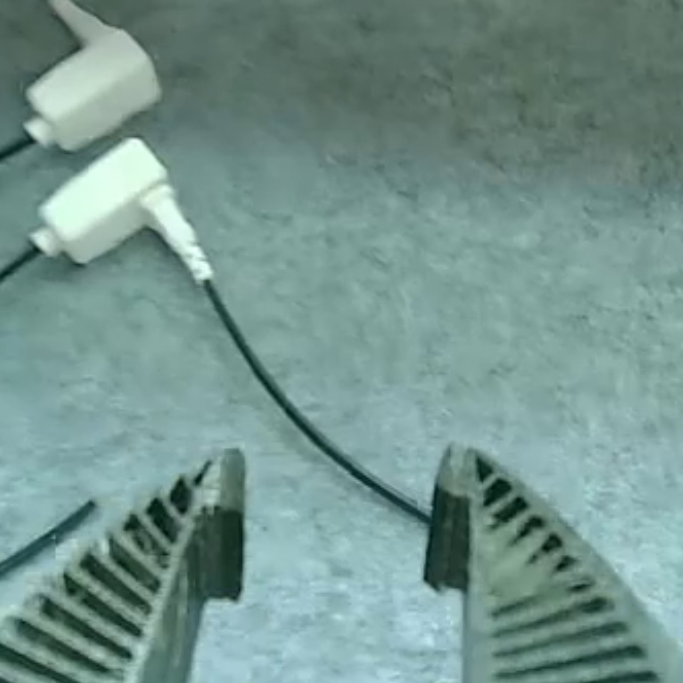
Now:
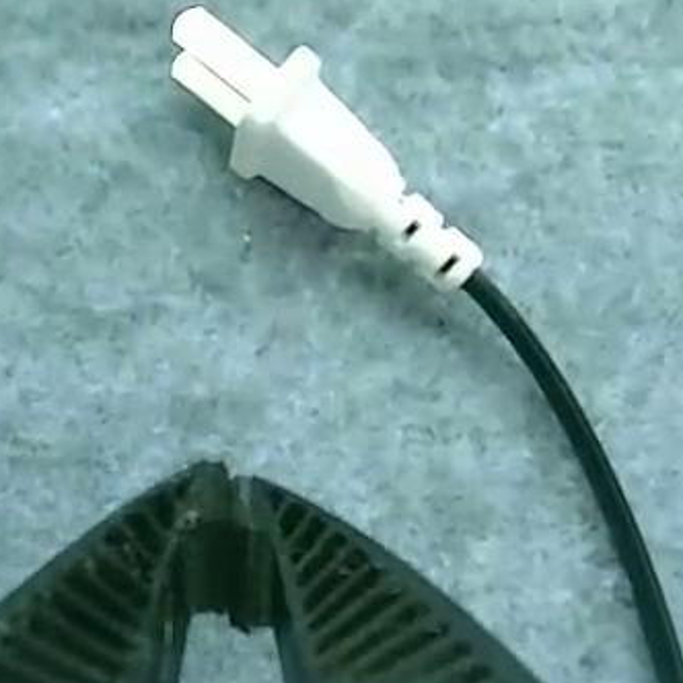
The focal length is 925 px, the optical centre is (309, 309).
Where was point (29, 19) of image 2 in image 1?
[360, 645]
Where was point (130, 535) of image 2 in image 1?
on the gripper
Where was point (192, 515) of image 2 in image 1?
on the gripper
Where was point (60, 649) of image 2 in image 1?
on the gripper
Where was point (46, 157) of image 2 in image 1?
out of view
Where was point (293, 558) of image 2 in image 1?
on the gripper
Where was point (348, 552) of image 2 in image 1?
on the gripper
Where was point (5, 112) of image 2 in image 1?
out of view
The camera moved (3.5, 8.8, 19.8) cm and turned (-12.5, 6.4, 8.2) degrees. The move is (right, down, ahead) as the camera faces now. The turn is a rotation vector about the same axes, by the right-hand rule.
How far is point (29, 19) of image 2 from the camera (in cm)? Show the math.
Same point in image 1: (360, 645)
Lens distortion: small
Corrected for the turn = (360, 645) rotated by (12.5, -6.4, -8.2) degrees = (287, 427)
Parallax in y = 427 - 19 = 408 px
Pixels from centre = 427 - 309 = 118 px
Depth = (focal length * move down - pixels from centre * move ahead) / parallax = (925 * 8.8 - 118 * 19.8) / 408 = (8140 - 2336.4) / 408 = 5803.6 / 408 = 14.2 cm
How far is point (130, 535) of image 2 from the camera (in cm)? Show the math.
Same point in image 1: it moves with the camera, so can't triangulate
Estimated depth: about 10.6 cm
